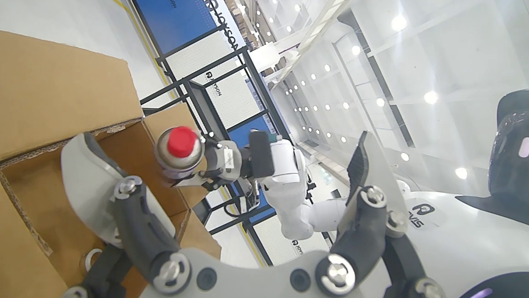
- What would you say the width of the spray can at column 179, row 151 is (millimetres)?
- 59mm
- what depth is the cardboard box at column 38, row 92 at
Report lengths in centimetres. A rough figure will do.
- 22cm
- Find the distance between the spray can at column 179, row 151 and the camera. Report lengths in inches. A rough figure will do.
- 11in
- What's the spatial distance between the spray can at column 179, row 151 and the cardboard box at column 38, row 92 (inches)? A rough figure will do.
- 6in
